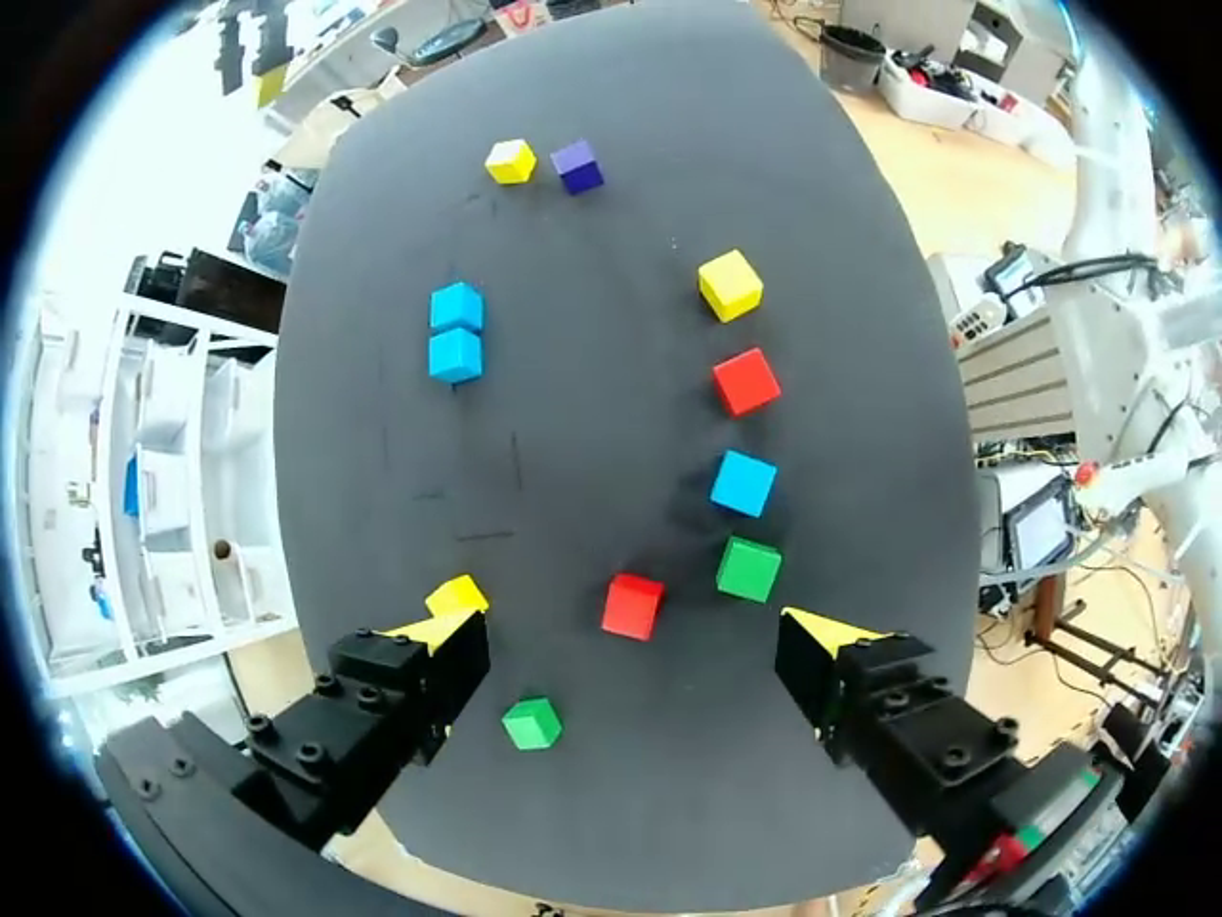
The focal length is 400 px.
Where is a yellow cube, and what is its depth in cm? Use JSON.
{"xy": [510, 161], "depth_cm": 25.2}
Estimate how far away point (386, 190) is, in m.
0.322
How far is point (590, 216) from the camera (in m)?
0.270
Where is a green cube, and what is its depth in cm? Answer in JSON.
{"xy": [749, 568], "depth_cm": 21.6}
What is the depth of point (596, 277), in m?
0.267
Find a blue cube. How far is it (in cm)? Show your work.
Pixel: (745, 478)
Endpoints: (734, 508), (753, 456)
Size in the image = sqrt((753 - 734)^2 + (508 - 456)^2) = 55 px
Real size: about 3.1 cm
Depth = focal length * real size / size in the image = 400 * 3.1 / 55 = 22.5 cm
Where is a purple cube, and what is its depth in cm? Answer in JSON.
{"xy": [575, 161], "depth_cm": 24.1}
